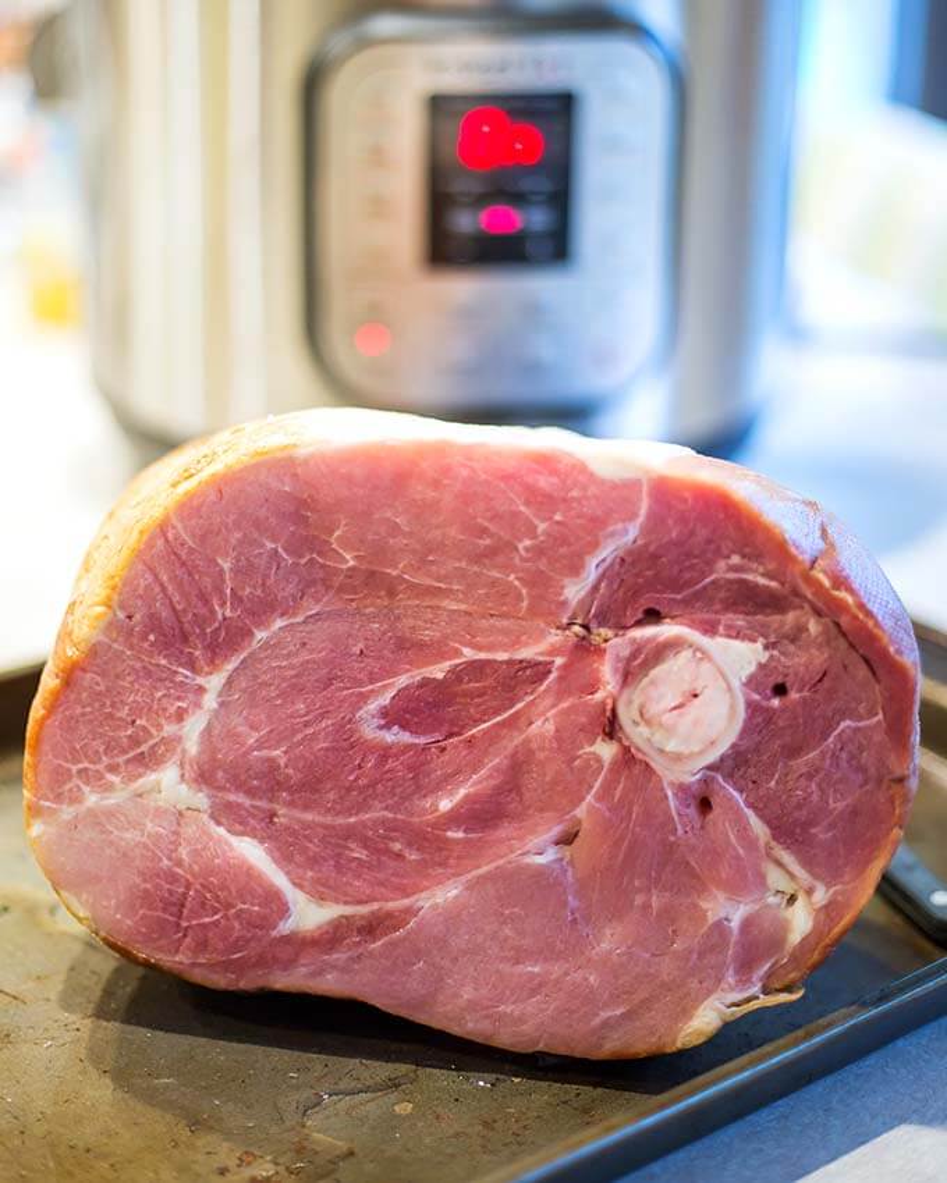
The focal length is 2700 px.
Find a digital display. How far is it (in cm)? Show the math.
Location: (499, 178)
Endpoints: (490, 262), (507, 95)
Size in pixels = √((507 - 490)² + (262 - 95)²) = 168 px
Real size ≈ 5.8 cm
Depth = focal length × real size / size in pixels = 2700 × 5.8 / 168 = 93.2 cm
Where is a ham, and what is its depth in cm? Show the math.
Location: (478, 729)
Endpoints: (39, 695), (910, 764)
Size in pixels = √((910 - 39)² + (764 - 695)²) = 874 px
Real size ≈ 22.8 cm
Depth = focal length × real size / size in pixels = 2700 × 22.8 / 874 = 70.4 cm
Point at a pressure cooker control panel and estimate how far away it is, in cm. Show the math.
Location: (490, 217)
Endpoints: (365, 398), (624, 28)
Size in pixels = √((624 - 365)² + (398 - 28)²) = 452 px
Real size ≈ 15.8 cm
Depth = focal length × real size / size in pixels = 2700 × 15.8 / 452 = 94.4 cm
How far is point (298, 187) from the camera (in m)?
0.938
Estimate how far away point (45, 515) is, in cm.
104.1
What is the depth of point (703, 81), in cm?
95.1
